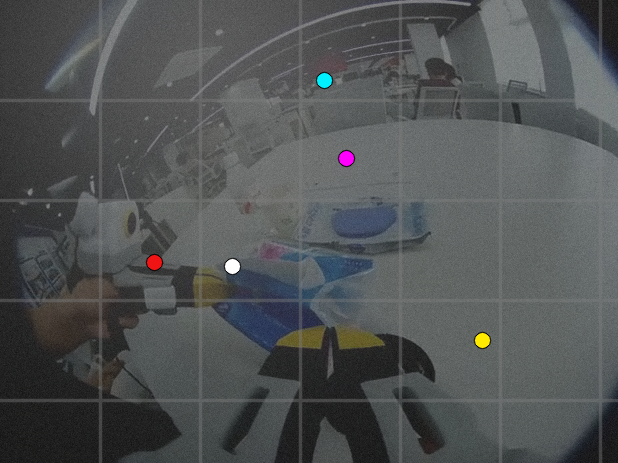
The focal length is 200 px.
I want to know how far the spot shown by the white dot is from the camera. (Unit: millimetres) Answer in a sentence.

That's 171mm.

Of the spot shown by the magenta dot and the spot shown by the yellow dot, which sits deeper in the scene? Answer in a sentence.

The spot shown by the magenta dot sits farther back.

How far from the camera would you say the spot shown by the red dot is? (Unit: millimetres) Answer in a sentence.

The depth is 170mm.

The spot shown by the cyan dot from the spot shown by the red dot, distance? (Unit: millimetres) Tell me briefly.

roughly 3620mm

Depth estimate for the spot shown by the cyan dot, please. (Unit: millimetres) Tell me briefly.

Roughly 2680mm.

